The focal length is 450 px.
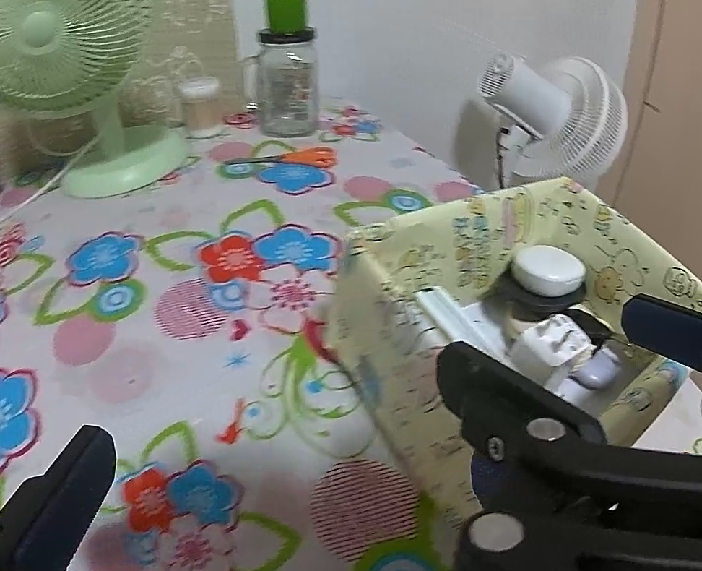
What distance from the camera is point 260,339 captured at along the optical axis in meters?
0.296

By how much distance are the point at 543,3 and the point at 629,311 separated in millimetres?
922

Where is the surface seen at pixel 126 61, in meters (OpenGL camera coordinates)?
(-0.206, 0.218, -0.345)

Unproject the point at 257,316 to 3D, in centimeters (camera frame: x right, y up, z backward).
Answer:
(-6.7, -2.2, -31.2)

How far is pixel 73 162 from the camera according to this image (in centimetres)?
44.6

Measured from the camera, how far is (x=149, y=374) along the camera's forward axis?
10.49 inches

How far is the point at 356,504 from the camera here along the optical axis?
8.43 inches

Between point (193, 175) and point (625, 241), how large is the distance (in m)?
0.431

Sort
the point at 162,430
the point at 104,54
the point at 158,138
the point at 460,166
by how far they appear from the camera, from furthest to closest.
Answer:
the point at 460,166
the point at 158,138
the point at 104,54
the point at 162,430

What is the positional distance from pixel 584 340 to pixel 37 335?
38.3 centimetres

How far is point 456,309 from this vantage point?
0.823 feet

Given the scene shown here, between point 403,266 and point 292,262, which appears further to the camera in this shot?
point 292,262

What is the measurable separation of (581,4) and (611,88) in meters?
0.363

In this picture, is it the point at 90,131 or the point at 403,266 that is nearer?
the point at 403,266

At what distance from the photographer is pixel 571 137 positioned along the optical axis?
0.676 metres

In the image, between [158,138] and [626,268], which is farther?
[158,138]

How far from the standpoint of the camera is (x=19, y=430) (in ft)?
0.719

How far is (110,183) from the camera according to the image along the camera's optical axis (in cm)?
43.9

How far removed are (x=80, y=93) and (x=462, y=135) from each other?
0.747m

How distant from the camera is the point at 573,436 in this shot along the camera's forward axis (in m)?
0.067

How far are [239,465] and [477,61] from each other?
842 millimetres

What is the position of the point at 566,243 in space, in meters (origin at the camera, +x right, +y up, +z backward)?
(0.164, 0.032, -0.308)

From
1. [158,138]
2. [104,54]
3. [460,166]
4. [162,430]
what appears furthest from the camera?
[460,166]
